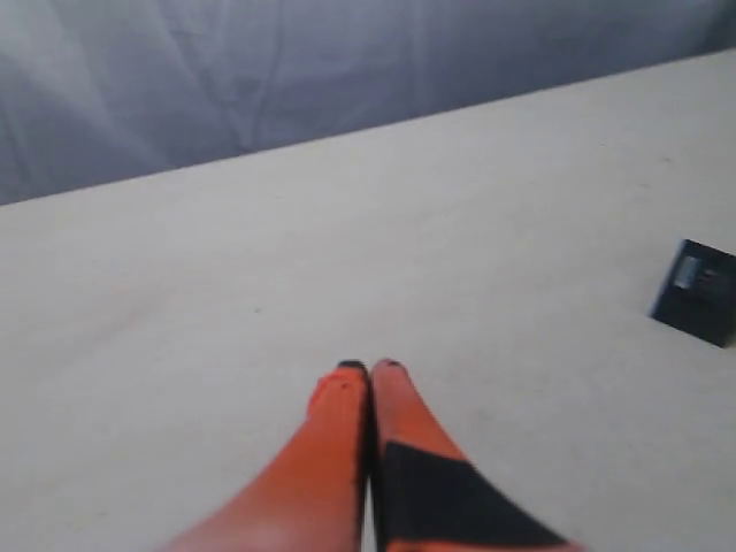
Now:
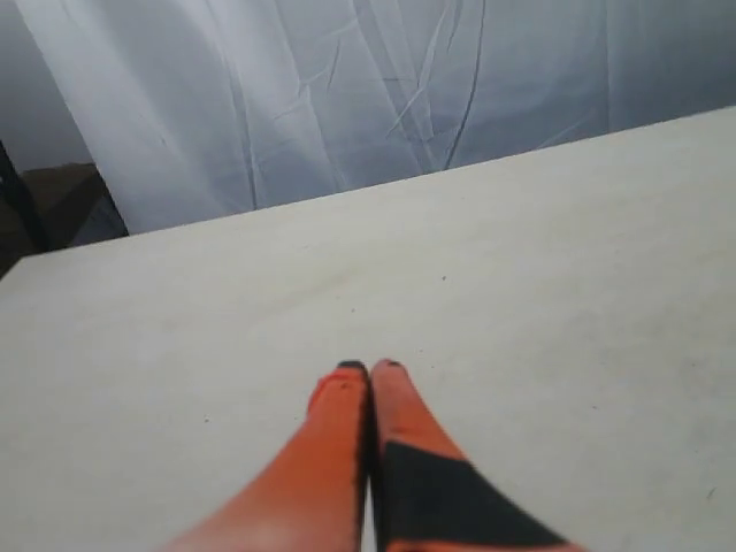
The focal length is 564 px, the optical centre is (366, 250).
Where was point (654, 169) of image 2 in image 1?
[449, 168]
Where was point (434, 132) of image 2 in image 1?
[236, 94]
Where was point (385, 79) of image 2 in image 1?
[175, 34]
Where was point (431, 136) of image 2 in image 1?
[233, 97]
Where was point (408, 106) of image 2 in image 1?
[205, 66]
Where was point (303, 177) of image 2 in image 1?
[79, 141]
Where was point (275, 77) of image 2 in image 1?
[29, 24]
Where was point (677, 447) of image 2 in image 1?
hidden
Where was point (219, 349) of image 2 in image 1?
out of view
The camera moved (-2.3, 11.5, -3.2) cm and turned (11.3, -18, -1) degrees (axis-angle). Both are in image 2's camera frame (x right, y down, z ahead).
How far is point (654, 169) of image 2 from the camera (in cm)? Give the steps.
Match in image 1: (449, 168)
Lens distortion: small
Without the rotation = (449, 168) rotated by (-11.3, 18, 1) degrees = (645, 281)
Shift in y = 281 - 169 = 112 px
Pixels from centre = 281 - 250 = 31 px
Depth = (focal length * move down - pixels from centre * move ahead) / shift = (564 * 11.5 - 31 * (-3.2)) / 112 = (6486 - (-99.2)) / 112 = 6585.2 / 112 = 58.8 cm
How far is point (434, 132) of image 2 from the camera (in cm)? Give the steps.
Match in image 1: (236, 94)
Lens distortion: small
Without the rotation = (236, 94) rotated by (-11.3, 18, 1) degrees = (419, 211)
Shift in y = 211 - 132 = 79 px
Pixels from centre = 211 - 250 = -39 px
Depth = (focal length * move down - pixels from centre * move ahead) / shift = (564 * 11.5 - (-39) * (-3.2)) / 79 = (6486 - 124.8) / 79 = 6361.2 / 79 = 80.5 cm
